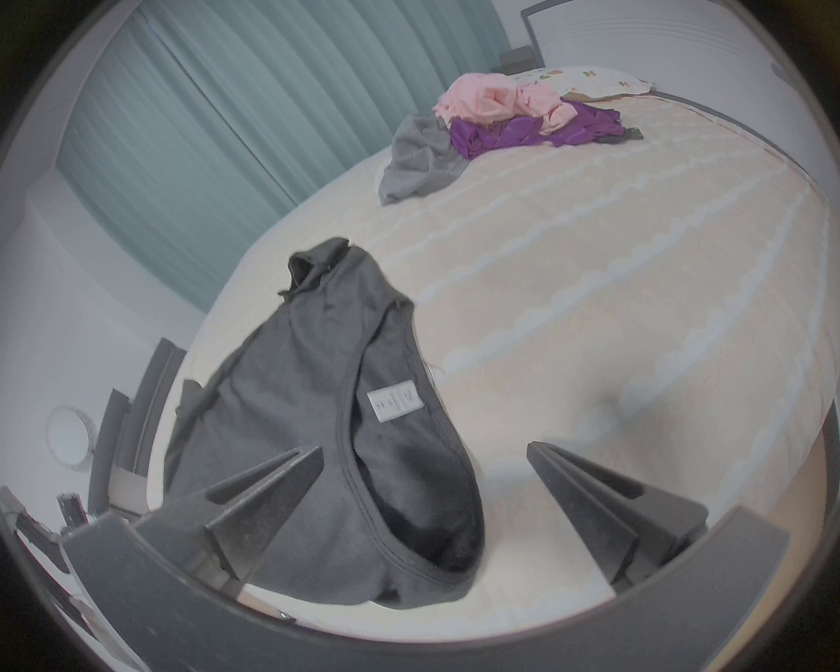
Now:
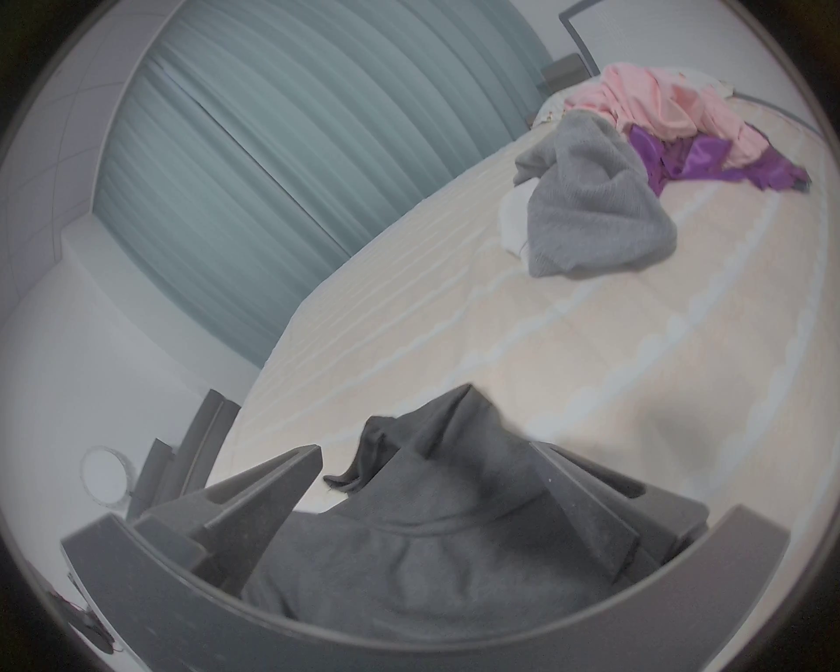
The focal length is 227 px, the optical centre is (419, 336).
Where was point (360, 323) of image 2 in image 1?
[294, 243]
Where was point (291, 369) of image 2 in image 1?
[243, 284]
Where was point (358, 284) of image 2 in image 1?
[298, 222]
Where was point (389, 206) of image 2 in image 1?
[334, 158]
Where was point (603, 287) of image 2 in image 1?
[402, 205]
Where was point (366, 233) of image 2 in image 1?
[310, 182]
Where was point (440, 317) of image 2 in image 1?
[335, 229]
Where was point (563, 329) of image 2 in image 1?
[377, 223]
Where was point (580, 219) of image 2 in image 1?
[399, 174]
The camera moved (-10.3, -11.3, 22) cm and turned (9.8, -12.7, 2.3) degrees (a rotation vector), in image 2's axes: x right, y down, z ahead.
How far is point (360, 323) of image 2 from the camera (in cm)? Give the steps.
Same point in image 1: (294, 243)
Lens distortion: too large to triangulate
Estimated depth ~ 40.9 cm
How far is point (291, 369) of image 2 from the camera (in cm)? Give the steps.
Same point in image 1: (243, 284)
Lens distortion: too large to triangulate
Estimated depth ~ 52.4 cm
